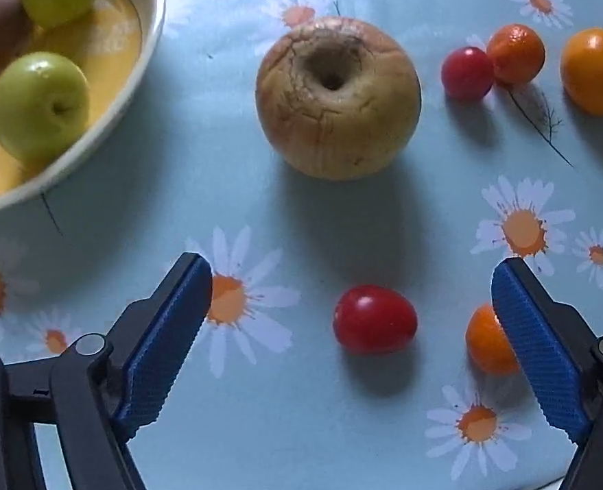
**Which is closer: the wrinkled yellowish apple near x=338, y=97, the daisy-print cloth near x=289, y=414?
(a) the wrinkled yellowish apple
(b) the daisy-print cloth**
a

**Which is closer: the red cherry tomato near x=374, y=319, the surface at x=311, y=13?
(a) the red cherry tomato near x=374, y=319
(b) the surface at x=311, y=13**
a

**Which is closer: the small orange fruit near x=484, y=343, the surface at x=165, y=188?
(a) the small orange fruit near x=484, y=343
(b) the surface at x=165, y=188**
a

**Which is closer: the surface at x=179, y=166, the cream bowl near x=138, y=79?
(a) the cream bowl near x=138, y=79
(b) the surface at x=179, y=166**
a

